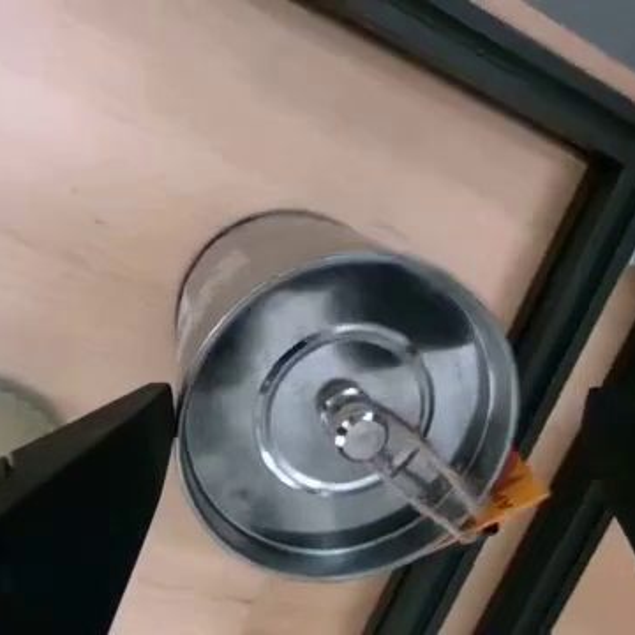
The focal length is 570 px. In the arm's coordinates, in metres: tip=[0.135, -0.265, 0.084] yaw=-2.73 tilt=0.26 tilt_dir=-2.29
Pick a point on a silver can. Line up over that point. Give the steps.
Silver can: at (348, 395)
Spot straight below the gripper: (362, 383)
Error right in the image ≈ -0.003 m
Error up in the image ≈ -0.002 m
Image right, in the arm's axes = (cos(yaw), sin(yaw)) = (cos(-2.73), sin(-2.73)) = (-0.916, -0.400)
Image up, in the arm's axes = (-sin(yaw), cos(yaw)) = (0.400, -0.916)
Move = error right × image right + error up × image up = -0.003 × (-0.916, -0.400) + (-0.002) × (0.400, -0.916) = (0.002, 0.003) m
Target = tip + move = (0.135, -0.265) + (0.002, 0.003) = (0.137, -0.262) m
Distance to move = √(0.002² + 0.003²) = 0.004 m
Lined up already (within 0.02 m)? 0.004 < 0.02, so yes
